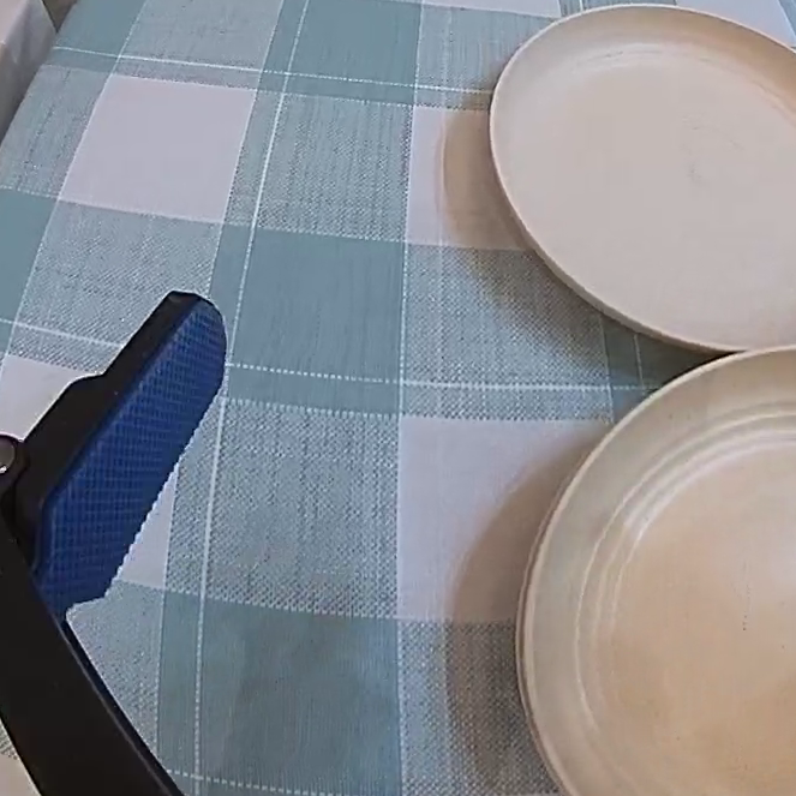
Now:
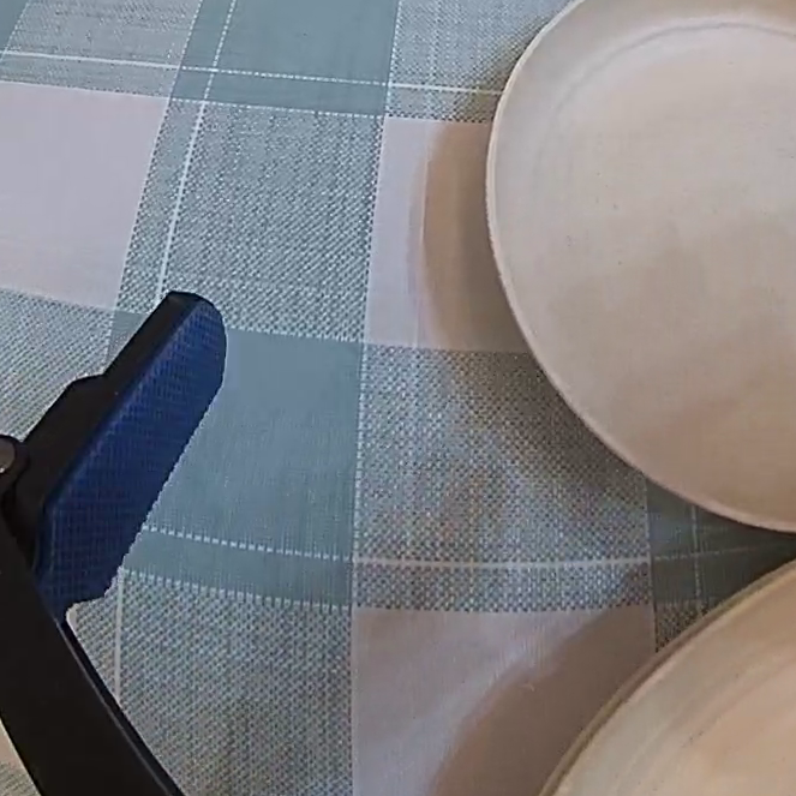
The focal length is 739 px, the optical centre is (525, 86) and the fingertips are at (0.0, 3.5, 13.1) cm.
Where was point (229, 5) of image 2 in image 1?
[296, 32]
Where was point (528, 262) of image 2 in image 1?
[520, 190]
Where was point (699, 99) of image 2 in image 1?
[636, 96]
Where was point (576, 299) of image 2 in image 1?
[554, 219]
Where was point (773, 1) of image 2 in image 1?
[692, 35]
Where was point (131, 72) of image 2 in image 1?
[226, 72]
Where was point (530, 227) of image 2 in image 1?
[523, 172]
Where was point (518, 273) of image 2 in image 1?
[513, 194]
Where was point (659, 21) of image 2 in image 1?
[609, 45]
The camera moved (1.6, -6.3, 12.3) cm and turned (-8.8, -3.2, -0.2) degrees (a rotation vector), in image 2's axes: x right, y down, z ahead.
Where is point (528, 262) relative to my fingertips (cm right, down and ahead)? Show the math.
In image 1: (520, 190)
Lens distortion: small
With the camera's turn undone = (520, 190) rotated by (8.8, 3.2, 0.2) degrees = (561, 76)
Parallax in y = 76 - 262 = -186 px
Pixels from centre = 76 - 86 = -10 px
Depth = (focal length × move down - pixels from centre × move ahead) / parallax = (739 × (-6.3) - (-10) × 12.3) / (-186) = (-4655.7 - (-123)) / (-186) = -4532.7 / (-186) = 24.4 cm
Right of the camera = (x - centre x) × depth / focal length = (528 - 525) × 24.4 / 739 = 0.1 cm
Down from the camera = (y - centre y) × depth / focal length = (262 - 86) × 24.4 / 739 = 5.8 cm
From the fingertips = (right, down, depth) - fingertips = (0.1, 5.8, 24.4) - (0.0, 3.5, 13.1) = (0.1, 2.3, 11.3) cm
Between the fingers? no
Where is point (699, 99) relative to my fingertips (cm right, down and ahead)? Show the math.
In image 1: (636, 96)
Lens distortion: small
With the camera's turn undone = (636, 96) rotated by (8.8, 3.2, 0.2) degrees = (680, -18)
Parallax in y = -18 - 99 = -117 px
Pixels from centre = -18 - 86 = -104 px
Depth = (focal length × move down - pixels from centre × move ahead) / parallax = (739 × (-6.3) - (-104) × 12.3) / (-117) = (-4655.7 - (-1279.2)) / (-117) = -3376.5 / (-117) = 28.9 cm
Right of the camera = (x - centre x) × depth / focal length = (699 - 525) × 28.9 / 739 = 6.8 cm
Down from the camera = (y - centre y) × depth / focal length = (99 - 86) × 28.9 / 739 = 0.5 cm
From the fingertips = (right, down, depth) - fingertips = (6.8, 0.5, 28.9) - (0.0, 3.5, 13.1) = (6.8, -3.0, 15.8) cm
Between the fingers? no
